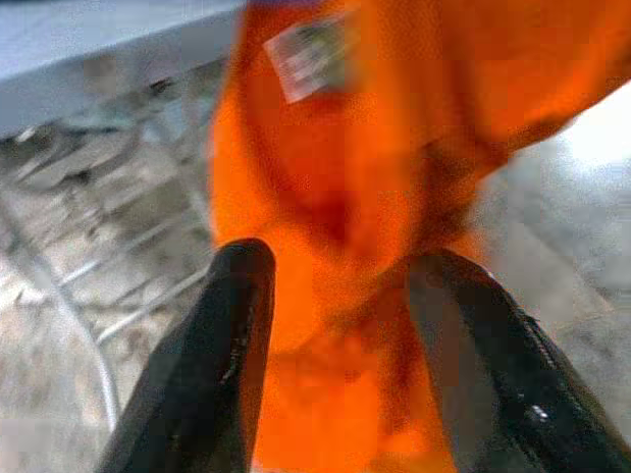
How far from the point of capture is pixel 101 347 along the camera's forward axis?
2.678ft

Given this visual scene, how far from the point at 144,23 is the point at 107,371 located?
68.8 centimetres

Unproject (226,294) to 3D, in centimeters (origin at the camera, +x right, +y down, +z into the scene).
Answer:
(-1.5, 1.0, 6.9)

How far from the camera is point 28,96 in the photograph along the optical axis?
12.45 inches

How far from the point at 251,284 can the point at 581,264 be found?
46.20 inches

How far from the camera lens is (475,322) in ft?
0.219

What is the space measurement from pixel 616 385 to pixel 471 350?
0.994 meters

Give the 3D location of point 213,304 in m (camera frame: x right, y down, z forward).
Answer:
(-0.017, 0.011, 0.068)

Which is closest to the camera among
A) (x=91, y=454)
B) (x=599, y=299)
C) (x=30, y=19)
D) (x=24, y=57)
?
(x=24, y=57)

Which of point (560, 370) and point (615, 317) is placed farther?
point (615, 317)

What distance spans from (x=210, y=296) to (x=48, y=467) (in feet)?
3.196

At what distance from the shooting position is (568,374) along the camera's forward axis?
6.0cm

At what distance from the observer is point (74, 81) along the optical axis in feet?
1.090

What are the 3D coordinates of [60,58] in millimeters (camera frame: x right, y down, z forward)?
(-200, -140, 322)

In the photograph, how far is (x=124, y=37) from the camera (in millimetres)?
349

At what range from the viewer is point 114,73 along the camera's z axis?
0.349 m

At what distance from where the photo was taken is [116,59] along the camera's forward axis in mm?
346

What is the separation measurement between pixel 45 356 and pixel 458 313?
1126 millimetres

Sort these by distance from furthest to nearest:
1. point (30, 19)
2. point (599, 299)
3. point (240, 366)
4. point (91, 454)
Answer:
point (599, 299) → point (91, 454) → point (30, 19) → point (240, 366)

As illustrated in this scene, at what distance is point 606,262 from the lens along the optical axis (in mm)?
1029

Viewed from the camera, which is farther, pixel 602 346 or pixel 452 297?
pixel 602 346

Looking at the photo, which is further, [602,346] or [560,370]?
[602,346]

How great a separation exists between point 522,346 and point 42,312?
1230 millimetres
